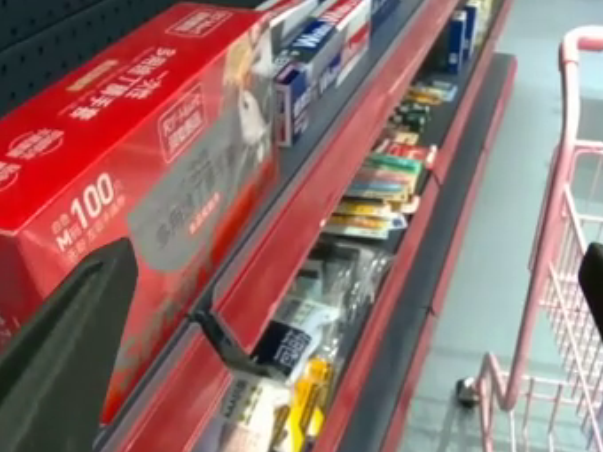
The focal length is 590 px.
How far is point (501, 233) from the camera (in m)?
1.738
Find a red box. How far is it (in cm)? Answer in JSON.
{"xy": [132, 155], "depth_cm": 25.3}
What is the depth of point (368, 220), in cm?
101.8
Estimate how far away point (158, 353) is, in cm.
31.2
